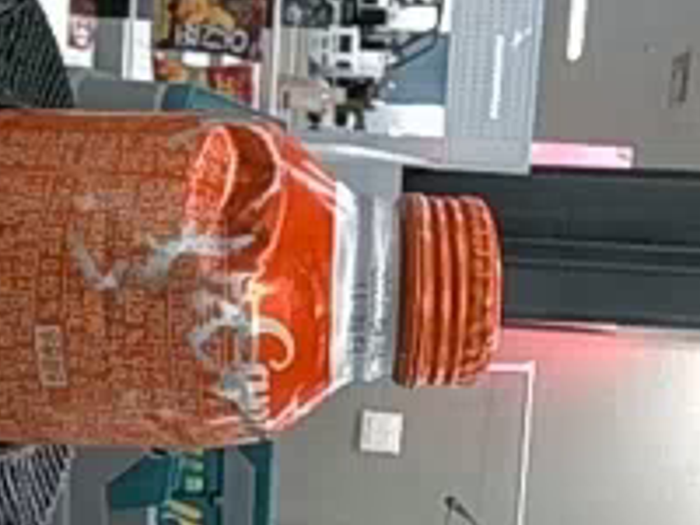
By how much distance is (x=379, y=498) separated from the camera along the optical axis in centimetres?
235.8

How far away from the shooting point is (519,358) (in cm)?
230.5

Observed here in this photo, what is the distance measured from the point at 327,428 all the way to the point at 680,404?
3.547 ft

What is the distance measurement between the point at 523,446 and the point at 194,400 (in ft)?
7.57

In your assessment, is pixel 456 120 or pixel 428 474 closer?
pixel 456 120

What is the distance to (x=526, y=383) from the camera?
2261 millimetres

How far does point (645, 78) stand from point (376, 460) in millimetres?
3109

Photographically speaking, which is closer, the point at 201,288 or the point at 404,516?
the point at 201,288

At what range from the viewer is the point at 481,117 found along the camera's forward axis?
66.29 inches

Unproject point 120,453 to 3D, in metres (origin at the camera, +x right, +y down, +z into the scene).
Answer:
(-0.098, 0.081, 0.321)

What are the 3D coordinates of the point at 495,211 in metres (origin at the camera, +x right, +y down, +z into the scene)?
(0.300, -0.104, 1.572)

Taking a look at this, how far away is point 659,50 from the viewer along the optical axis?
14.085ft

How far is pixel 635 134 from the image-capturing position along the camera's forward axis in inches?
174.34

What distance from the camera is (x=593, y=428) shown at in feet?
7.58

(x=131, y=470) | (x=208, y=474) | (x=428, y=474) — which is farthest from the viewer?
(x=428, y=474)

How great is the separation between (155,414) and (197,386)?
10mm

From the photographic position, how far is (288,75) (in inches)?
63.89
